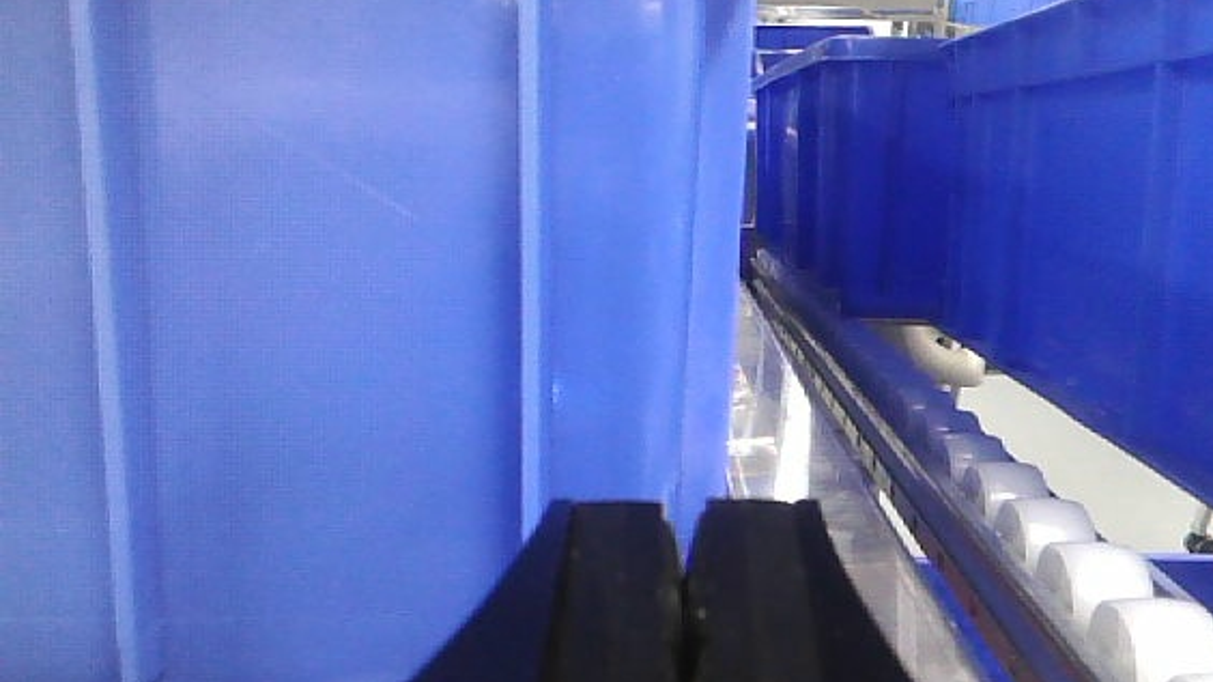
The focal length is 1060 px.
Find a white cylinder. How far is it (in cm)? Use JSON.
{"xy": [1149, 642], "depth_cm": 25.9}
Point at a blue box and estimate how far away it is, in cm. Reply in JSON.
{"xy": [366, 282], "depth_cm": 18.6}
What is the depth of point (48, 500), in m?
0.193
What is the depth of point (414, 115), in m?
0.178
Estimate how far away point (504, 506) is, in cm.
19.2
